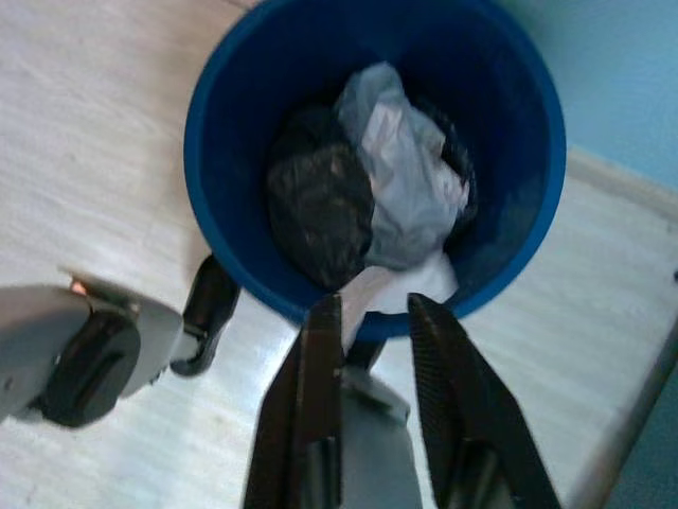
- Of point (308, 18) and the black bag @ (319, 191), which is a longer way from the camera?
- The black bag @ (319, 191)
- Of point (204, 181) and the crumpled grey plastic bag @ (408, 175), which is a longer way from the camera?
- The crumpled grey plastic bag @ (408, 175)
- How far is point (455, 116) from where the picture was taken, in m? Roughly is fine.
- Approx. 0.47 metres
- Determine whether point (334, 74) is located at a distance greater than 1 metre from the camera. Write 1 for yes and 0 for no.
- 0
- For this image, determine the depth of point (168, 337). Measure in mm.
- Approx. 350 millimetres
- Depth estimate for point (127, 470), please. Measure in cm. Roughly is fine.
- Approx. 62 centimetres
